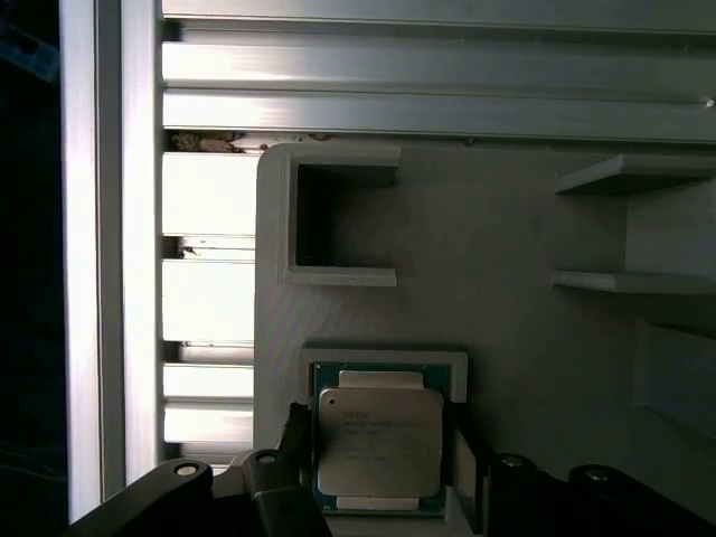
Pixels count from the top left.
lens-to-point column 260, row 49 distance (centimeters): 16.1
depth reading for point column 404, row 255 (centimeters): 15.9
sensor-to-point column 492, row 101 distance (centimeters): 16.3
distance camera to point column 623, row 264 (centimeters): 16.0
